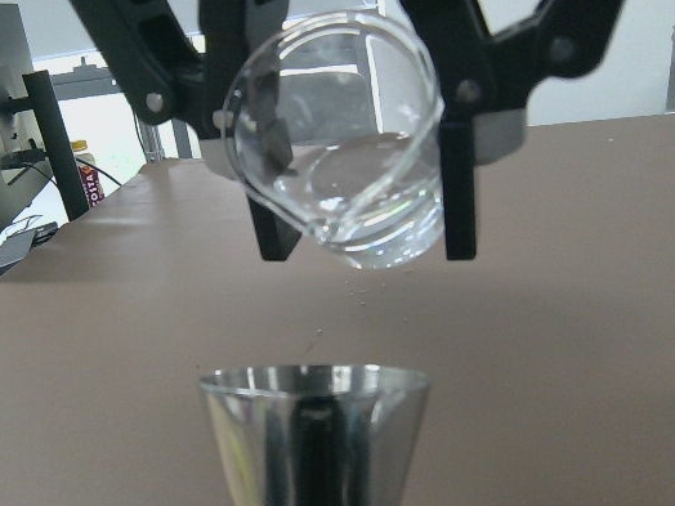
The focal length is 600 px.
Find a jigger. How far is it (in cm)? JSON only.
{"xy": [316, 440], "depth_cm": 10.3}
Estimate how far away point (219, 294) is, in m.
0.652
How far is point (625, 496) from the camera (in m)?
0.337
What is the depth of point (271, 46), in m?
0.141
